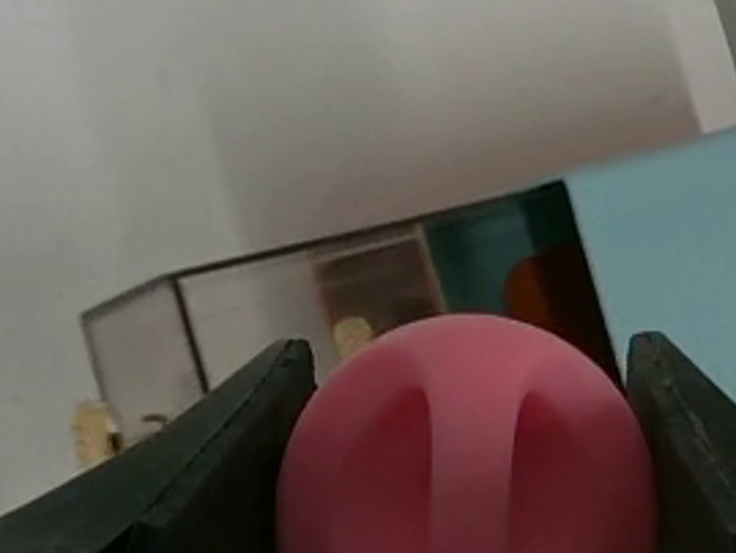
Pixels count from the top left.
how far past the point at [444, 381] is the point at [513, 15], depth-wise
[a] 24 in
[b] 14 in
b

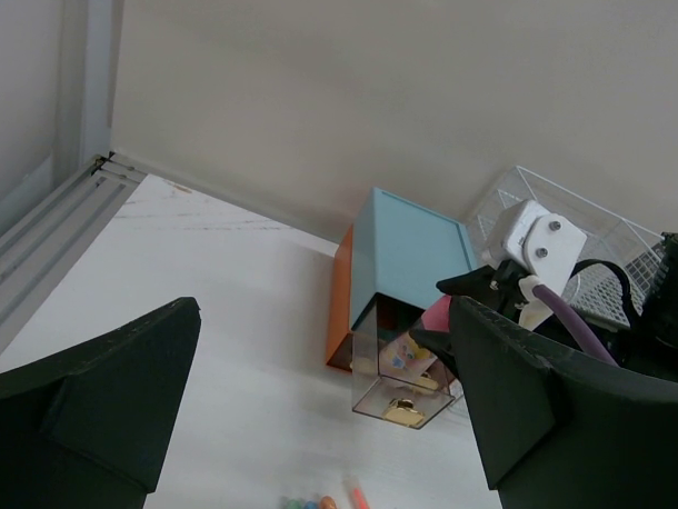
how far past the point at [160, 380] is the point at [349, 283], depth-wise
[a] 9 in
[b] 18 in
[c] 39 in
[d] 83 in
b

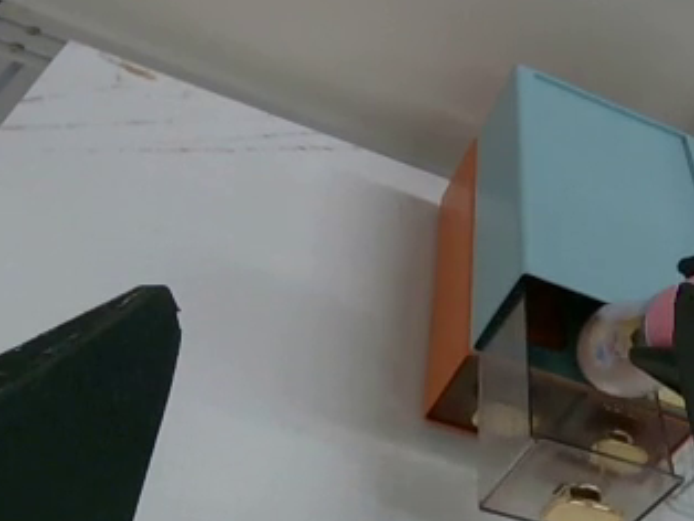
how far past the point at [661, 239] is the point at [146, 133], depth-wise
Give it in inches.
5 in

